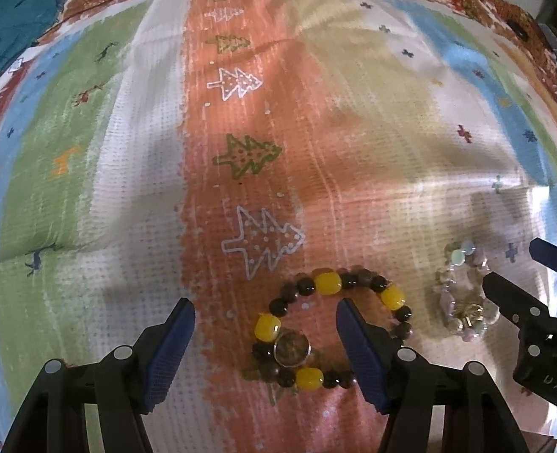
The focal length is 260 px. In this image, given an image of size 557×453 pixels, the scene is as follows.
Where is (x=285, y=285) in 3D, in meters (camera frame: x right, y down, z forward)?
(0.004, 0.030, 0.132)

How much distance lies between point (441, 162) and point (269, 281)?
0.145m

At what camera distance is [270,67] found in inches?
7.42

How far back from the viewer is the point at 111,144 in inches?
6.04

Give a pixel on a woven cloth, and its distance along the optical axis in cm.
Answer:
(160, 179), 14.9 cm

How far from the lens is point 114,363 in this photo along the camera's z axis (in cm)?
6.1

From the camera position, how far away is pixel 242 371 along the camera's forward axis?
0.376 feet

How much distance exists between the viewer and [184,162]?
154 mm

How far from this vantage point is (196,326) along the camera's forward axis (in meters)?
0.120

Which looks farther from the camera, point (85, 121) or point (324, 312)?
point (85, 121)

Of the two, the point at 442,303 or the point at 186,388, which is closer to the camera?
the point at 186,388

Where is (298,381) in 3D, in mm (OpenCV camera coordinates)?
(11, 76, 113)

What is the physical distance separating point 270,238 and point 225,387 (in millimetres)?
80

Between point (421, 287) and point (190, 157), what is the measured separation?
16.4cm

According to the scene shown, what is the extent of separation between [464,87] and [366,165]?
0.675ft

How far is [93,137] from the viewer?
0.155m

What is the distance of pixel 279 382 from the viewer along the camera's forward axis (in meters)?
0.113
